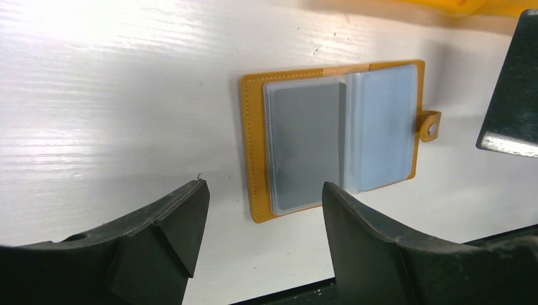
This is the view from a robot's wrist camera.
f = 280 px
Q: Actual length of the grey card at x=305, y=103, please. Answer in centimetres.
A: It comes to about 9.3 centimetres.
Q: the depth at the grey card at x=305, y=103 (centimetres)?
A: Roughly 19.0 centimetres.
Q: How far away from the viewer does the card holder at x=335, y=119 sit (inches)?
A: Somewhere near 7.9 inches.
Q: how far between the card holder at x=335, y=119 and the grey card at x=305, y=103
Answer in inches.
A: Approximately 1.1 inches.
